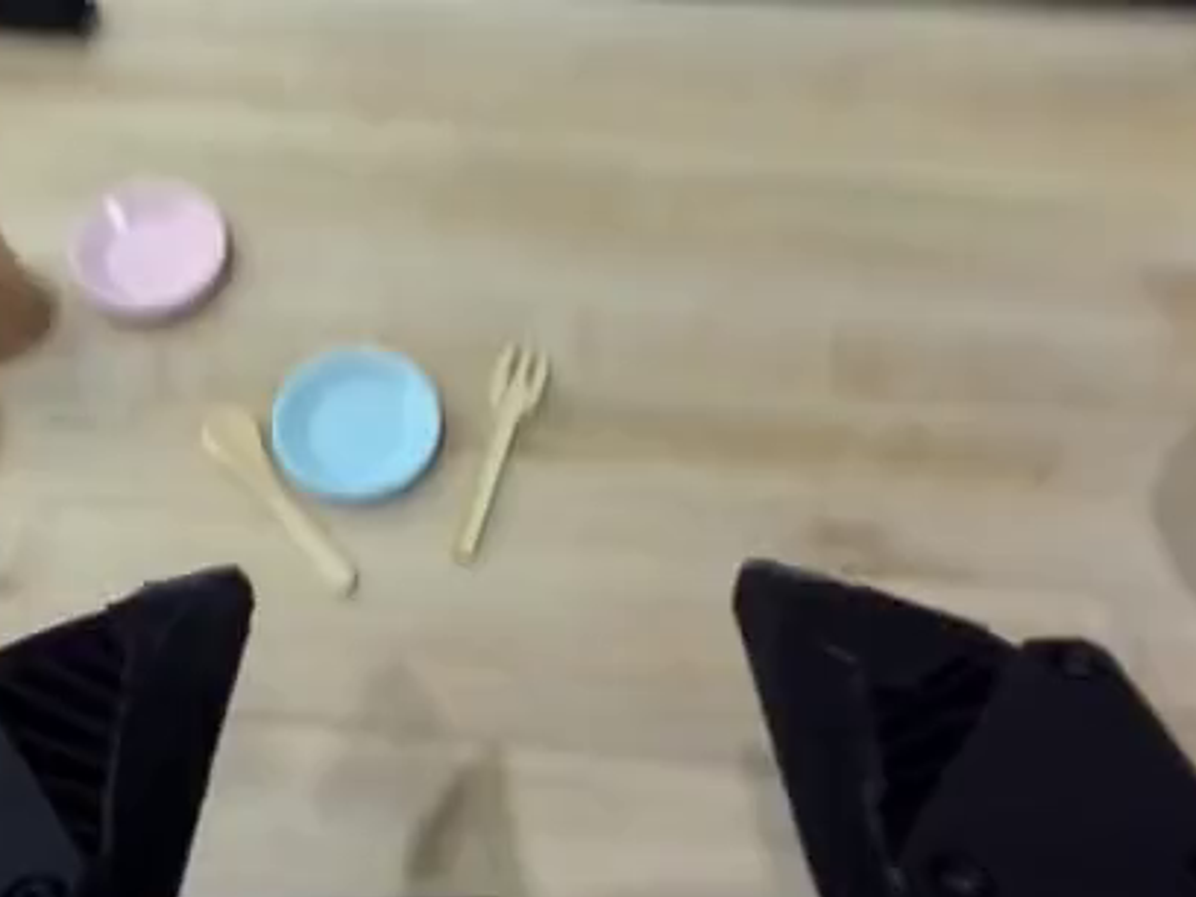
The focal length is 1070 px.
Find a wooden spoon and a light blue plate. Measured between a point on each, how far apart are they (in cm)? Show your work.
Wooden spoon: at (233, 441), depth ~ 50.9 cm
Light blue plate: at (359, 400), depth ~ 51.1 cm
Difference in the image plane ~ 6.3 cm
Depth difference = 51.1 - 50.9 = 0.2 cm
Straight-line distance = sqrt(difference in the image plane**2 + depth difference**2) = sqrt(6.3**2 + 0.2**2) = 6.3 cm
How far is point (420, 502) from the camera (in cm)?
49.6
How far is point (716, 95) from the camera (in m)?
0.587
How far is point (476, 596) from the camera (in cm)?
47.9
